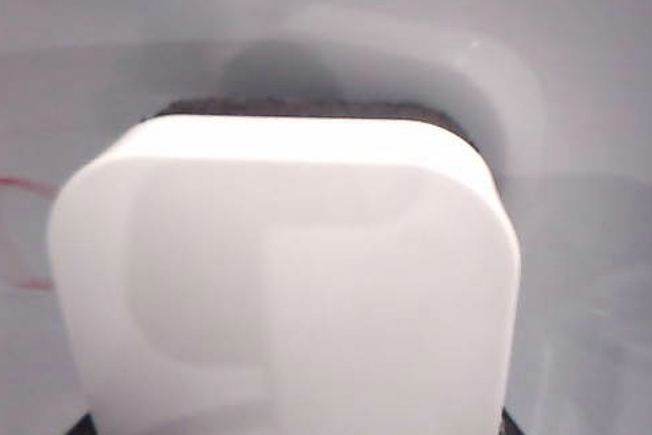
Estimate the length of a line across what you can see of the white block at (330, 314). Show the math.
Actual size ≈ 5.7 cm
Edge pixels: (62, 314), (514, 314)
Size in the image = 514 − 62 = 452 px
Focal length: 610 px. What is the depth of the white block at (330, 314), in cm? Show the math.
Depth = focal length × actual size / size in the image = 610 × 5.7 / 452 = 7.7 cm
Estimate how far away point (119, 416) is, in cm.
8.5
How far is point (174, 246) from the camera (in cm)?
7.4
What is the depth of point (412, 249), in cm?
7.4
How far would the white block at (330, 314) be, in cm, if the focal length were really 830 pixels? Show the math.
Depth = focal length × actual size / size in the image = 830 × 5.7 / 452 = 10.5 cm
